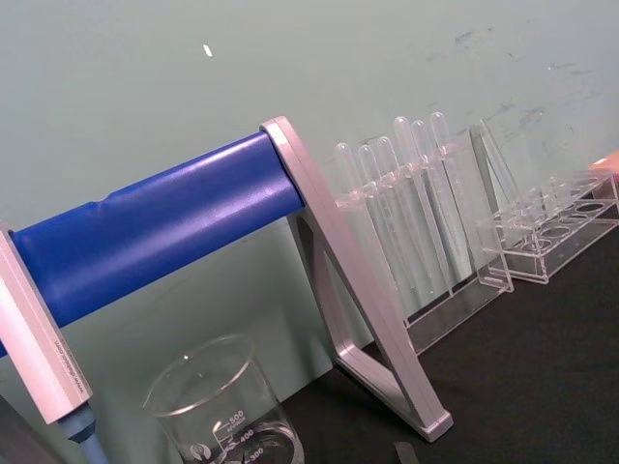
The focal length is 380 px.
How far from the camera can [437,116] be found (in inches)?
22.11

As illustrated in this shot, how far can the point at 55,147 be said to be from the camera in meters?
0.40

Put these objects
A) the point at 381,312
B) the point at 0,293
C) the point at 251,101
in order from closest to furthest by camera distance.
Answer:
the point at 0,293, the point at 381,312, the point at 251,101

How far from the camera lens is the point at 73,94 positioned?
399mm

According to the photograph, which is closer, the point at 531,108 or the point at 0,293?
the point at 0,293

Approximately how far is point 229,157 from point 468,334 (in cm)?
35.0

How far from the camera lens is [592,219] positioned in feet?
1.86

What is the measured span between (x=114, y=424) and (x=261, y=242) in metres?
0.27

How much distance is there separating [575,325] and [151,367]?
48.0 centimetres

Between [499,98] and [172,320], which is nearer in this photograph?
[172,320]

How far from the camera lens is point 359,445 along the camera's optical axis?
38.4 cm

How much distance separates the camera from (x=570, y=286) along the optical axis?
0.47m

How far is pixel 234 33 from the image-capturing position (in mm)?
454

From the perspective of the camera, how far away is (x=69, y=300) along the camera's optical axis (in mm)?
263

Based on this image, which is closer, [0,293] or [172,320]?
[0,293]

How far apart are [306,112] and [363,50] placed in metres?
0.12

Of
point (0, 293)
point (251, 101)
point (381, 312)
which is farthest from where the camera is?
point (251, 101)

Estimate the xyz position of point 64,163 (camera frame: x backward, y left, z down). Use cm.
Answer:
(-40.2, 26.3, -6.6)

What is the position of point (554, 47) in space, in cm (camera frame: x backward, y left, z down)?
(-64.9, -41.9, -30.7)

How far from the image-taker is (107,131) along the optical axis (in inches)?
16.34

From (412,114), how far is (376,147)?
3.19 inches

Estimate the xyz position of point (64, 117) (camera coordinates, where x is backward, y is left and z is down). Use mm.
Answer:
(-399, 261, -115)

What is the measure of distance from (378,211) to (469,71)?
0.28 m
